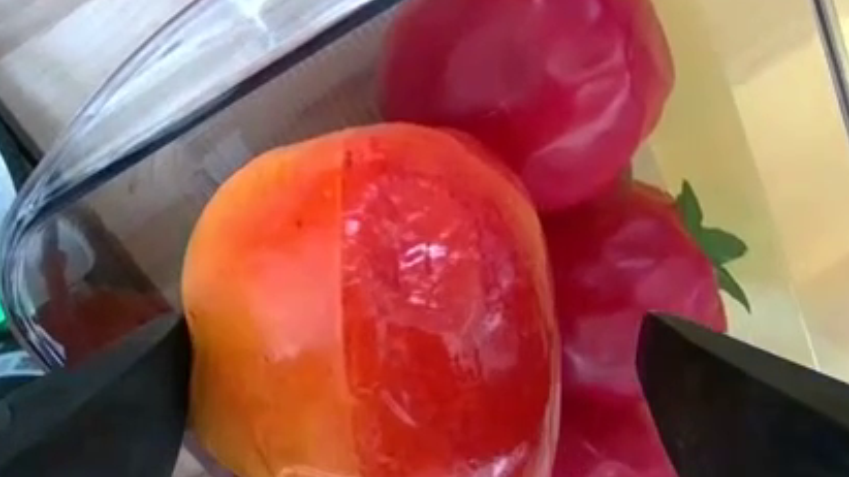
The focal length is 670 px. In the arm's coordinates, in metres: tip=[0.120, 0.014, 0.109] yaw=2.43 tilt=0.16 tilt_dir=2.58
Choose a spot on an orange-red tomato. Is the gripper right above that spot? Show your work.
Orange-red tomato: pixel (381, 339)
Spot straight below the gripper: (417, 349)
Offset right in the picture ≈ -0.010 m
Offset up in the picture ≈ 0.011 m
Picture right, in the arm's axes = (cos(yaw), sin(yaw)) = (cos(2.43), sin(2.43)) = (-0.757, 0.653)
Picture up, in the arm's axes = (-sin(yaw), cos(yaw)) = (-0.653, -0.757)
Move = offset right × picture right + offset up × picture up = -0.010 × (-0.757, 0.653) + 0.011 × (-0.653, -0.757) = (0.000, -0.015) m
Goal = tip + move = (0.120, 0.014) + (0.000, -0.015) = (0.120, -0.001) m
Length of the move = √(0.000² + (-0.015)²) = 0.015 m
Lined up (within 0.02 m)? 0.015 < 0.02, so yes
